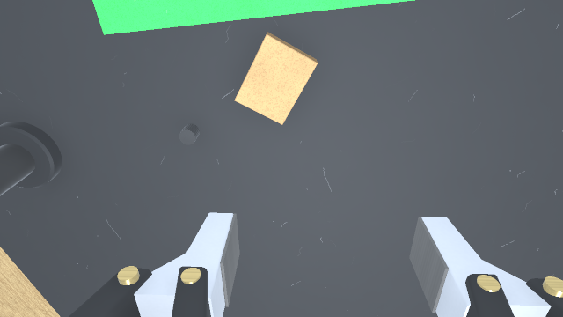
Q1. Can you tell me whether point (105, 275) or the box located at (275, 78) is closer to the camera? Return JSON.
A1. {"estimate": "box located at (275, 78)"}

Q2. Estimate the depth separation of point (359, 314) relative to point (150, 90). Use inches. No need to be exact. Return JSON.
A2. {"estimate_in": 7}

Q3. Can you estimate how far point (163, 51) is from the box located at (275, 78) (inches)? No need to be exact. Return JSON.
A3. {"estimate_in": 5}

Q4. distance camera point (14, 58)
Use inches. No need to be exact. Return JSON.
A4. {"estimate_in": 15}

Q5. I want to know how far point (485, 33) is from the camera. Use inches. No need to be exact. Return JSON.
A5. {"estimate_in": 14}

Q6. Has point (422, 25) got more than 30 in of space between it and the camera? Return JSON.
A6. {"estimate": false}

Q7. How far away from the viewer does point (163, 51) sit (inches)? No need to be exact. Return JSON.
A7. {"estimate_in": 15}

